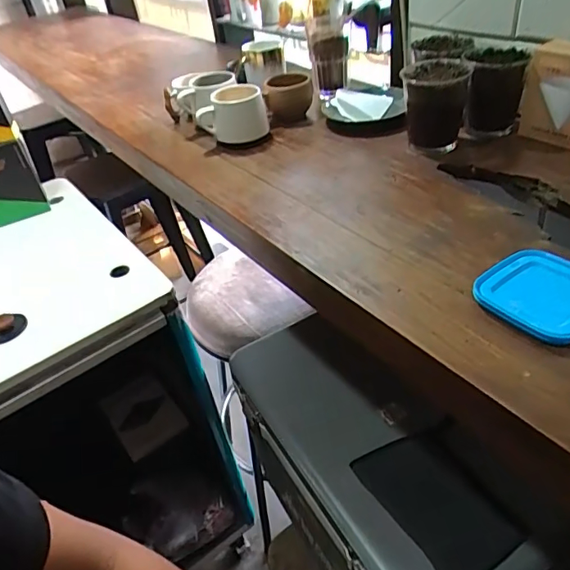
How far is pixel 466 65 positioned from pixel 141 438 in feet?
3.491

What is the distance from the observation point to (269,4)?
1156mm

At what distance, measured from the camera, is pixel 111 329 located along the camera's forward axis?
2.580 feet

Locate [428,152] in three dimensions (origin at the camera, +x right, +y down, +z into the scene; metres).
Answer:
(0.200, -0.184, 0.692)

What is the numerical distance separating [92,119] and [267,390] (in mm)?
696

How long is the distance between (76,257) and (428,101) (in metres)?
0.723

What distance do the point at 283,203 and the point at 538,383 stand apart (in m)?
0.371

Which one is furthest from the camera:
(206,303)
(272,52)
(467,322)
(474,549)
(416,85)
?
(206,303)

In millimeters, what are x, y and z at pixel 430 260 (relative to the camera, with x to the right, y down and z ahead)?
(149, -25, 513)

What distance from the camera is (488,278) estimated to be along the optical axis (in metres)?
0.466

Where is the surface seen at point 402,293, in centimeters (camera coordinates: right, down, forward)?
(11.4, 0.8, 48.2)

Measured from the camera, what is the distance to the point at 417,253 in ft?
1.713

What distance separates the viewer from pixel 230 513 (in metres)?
1.283

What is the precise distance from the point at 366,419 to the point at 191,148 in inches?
20.06

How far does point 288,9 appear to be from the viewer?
3.517 ft

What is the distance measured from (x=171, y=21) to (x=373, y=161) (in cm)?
136.3

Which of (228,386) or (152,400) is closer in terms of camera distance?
(152,400)

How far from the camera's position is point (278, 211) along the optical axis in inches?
24.44

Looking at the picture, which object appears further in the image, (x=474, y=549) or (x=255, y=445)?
(x=255, y=445)

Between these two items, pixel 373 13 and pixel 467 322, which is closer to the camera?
pixel 467 322

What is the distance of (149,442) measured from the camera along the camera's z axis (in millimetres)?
1229

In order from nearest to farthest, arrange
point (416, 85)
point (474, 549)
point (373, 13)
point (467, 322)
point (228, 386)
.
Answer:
point (467, 322) → point (474, 549) → point (416, 85) → point (373, 13) → point (228, 386)

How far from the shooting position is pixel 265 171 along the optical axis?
731 mm
